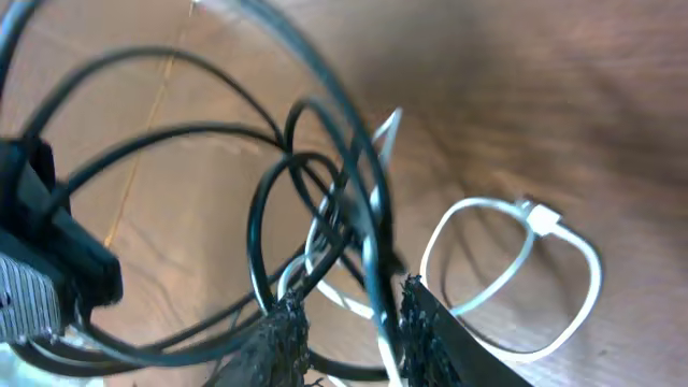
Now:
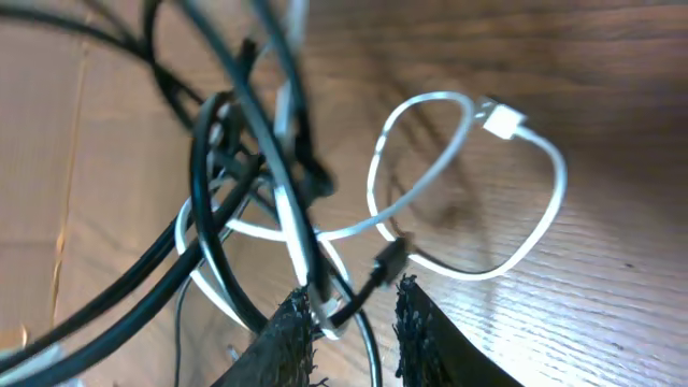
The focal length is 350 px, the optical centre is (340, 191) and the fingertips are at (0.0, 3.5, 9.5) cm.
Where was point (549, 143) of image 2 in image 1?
[585, 243]
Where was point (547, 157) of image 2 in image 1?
[583, 257]
